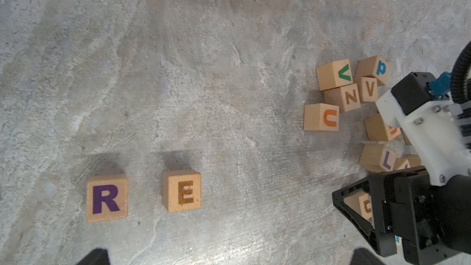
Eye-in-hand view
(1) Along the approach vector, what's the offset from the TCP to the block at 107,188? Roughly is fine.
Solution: 9 cm
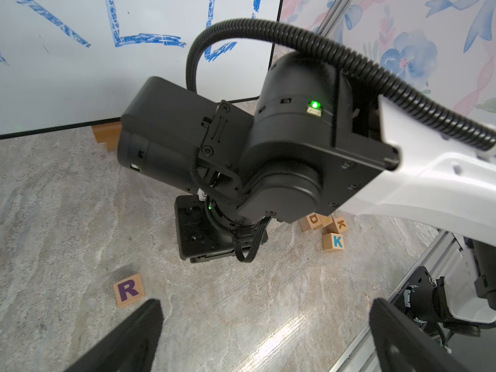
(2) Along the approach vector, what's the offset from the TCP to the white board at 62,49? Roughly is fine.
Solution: 22 cm
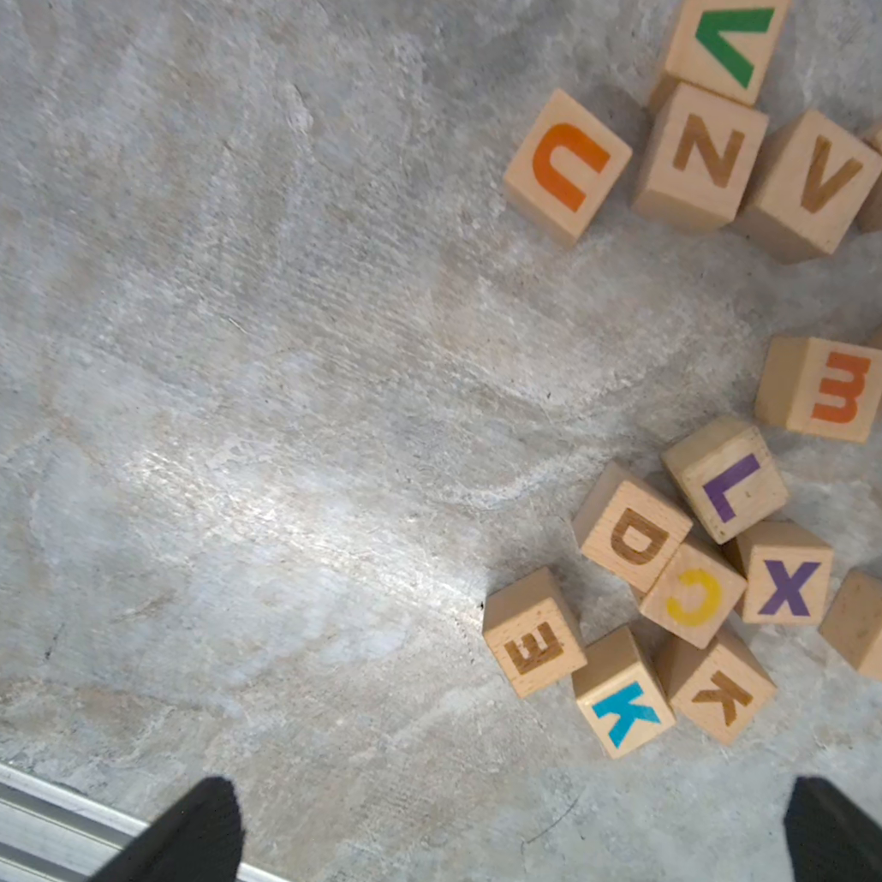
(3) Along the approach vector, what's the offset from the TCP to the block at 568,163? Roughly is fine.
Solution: 14 cm
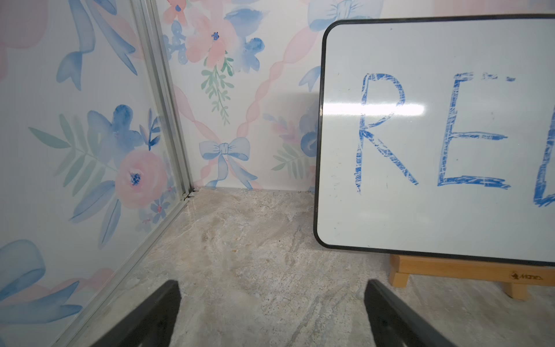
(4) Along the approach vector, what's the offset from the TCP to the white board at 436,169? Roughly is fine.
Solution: 18 cm
